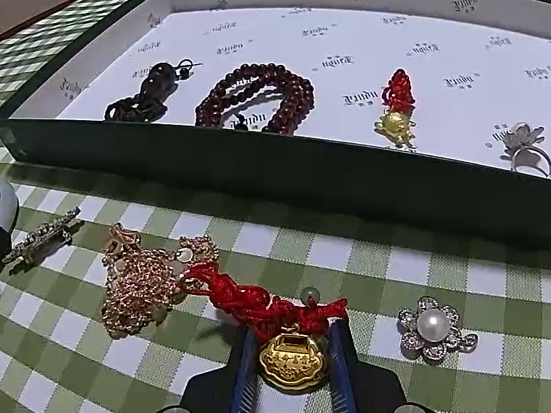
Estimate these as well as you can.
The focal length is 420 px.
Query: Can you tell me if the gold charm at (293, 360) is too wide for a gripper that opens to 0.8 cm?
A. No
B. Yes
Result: B.
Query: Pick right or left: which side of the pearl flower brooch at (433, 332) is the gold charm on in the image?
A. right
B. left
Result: B.
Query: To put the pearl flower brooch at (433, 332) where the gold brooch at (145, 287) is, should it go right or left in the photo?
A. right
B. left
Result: B.
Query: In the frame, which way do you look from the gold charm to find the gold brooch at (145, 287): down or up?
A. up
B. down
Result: A.
